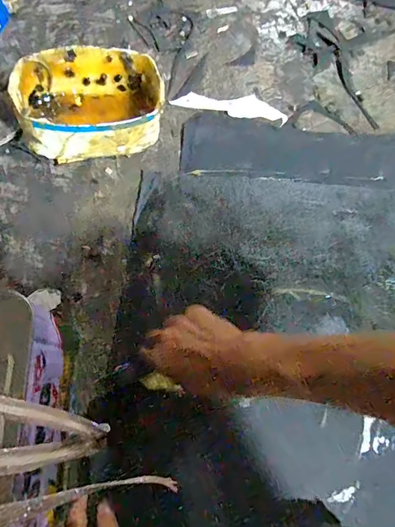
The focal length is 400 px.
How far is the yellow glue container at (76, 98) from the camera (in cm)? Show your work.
Opposite edges: (9, 98), (165, 98)
True size ~ 22.2 cm
Size in pixels = 165 - 9 = 156 px
Depth = focal length * true size / size in pixels = 400 * 22.2 / 156 = 56.9 cm
